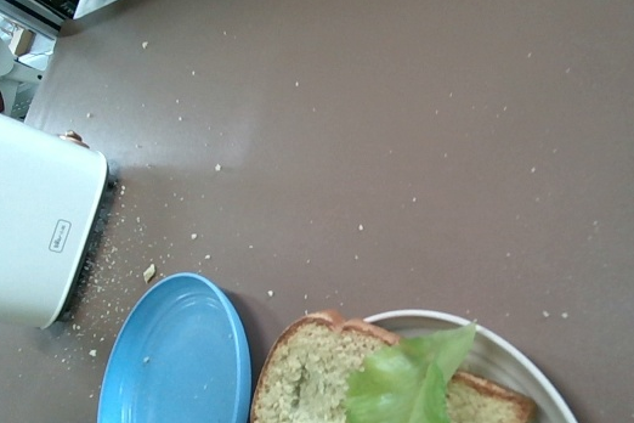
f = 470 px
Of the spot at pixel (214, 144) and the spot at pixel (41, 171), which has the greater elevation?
spot at pixel (41, 171)

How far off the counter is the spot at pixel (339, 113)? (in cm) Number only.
0.0

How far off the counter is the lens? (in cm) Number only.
23.8

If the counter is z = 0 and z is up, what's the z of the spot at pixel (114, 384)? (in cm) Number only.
2.0

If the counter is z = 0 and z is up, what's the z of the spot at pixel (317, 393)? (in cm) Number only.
4.0

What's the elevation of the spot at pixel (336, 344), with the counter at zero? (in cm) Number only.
4.4

